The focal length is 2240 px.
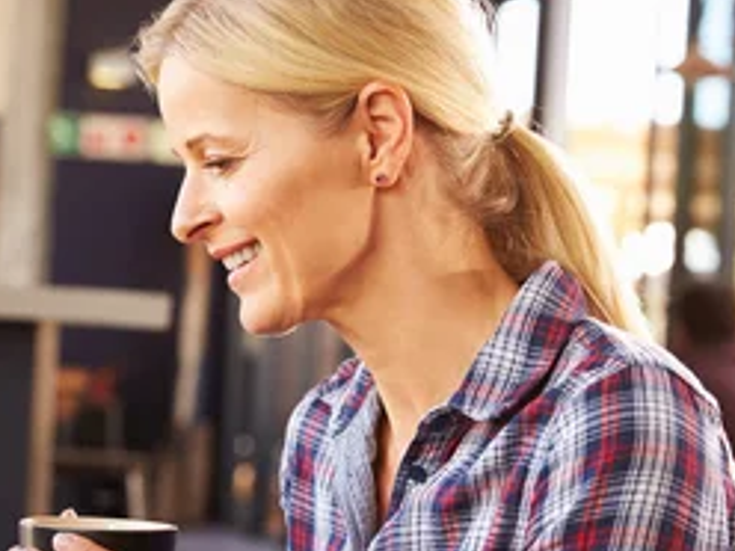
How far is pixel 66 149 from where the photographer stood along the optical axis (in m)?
13.4

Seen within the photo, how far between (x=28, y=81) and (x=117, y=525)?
600 centimetres

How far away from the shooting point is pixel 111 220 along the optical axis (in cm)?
1369

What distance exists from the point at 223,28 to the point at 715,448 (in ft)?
1.43

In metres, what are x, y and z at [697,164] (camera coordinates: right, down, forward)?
(1.10, -0.37, 7.61)

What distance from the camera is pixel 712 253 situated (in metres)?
7.54

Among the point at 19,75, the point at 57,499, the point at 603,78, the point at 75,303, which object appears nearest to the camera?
the point at 75,303

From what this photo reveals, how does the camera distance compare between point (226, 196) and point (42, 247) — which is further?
point (42, 247)

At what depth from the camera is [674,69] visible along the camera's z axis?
6941mm

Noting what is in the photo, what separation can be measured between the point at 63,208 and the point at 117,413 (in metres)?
1.49

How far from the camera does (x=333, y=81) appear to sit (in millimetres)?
1495

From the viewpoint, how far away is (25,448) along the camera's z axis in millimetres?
4302

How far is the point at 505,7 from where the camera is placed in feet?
32.8

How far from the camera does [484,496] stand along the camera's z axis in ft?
4.68

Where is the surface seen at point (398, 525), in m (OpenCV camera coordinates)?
(0.02, 0.17, 1.48)

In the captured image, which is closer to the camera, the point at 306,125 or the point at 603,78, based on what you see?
the point at 306,125

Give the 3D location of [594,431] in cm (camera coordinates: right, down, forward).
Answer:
(14, 9, 135)

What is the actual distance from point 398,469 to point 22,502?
290 centimetres

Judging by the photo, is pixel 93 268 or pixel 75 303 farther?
pixel 93 268

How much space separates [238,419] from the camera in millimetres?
13574

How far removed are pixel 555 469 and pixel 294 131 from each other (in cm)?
31

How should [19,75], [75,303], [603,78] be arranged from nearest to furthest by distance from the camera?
[75,303] → [19,75] → [603,78]

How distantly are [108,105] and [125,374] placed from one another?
1.65 meters
